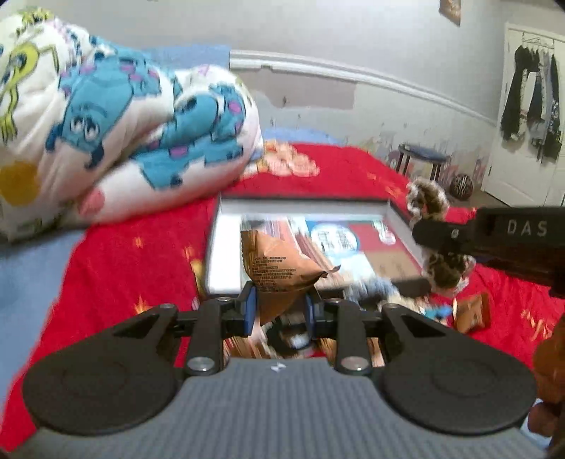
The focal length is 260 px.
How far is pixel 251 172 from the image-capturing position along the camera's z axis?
635 mm

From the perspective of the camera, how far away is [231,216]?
0.439 metres

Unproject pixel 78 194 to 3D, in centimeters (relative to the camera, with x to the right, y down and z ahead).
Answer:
(-34.6, -5.1, 35.6)

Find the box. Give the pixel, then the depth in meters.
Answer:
(212, 247), 0.336 meters

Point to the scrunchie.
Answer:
(429,203)

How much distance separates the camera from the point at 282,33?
3.458ft

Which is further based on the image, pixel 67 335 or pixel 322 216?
pixel 322 216

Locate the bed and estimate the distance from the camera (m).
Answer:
(117,268), 0.297 m

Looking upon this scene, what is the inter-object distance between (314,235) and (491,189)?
119.77 inches

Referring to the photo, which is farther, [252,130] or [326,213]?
[252,130]

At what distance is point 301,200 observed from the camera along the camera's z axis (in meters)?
0.455

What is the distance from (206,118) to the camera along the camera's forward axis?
0.452 m

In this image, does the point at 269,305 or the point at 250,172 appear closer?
the point at 269,305

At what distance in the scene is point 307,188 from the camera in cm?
57.0

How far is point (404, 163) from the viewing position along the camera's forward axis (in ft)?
5.048

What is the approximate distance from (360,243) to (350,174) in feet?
1.050

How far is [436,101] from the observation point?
157.0 cm

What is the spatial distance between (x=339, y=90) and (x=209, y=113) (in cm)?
111.1

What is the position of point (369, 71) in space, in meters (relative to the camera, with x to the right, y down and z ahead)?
(0.540, -0.904, 1.304)

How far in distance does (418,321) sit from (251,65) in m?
1.305
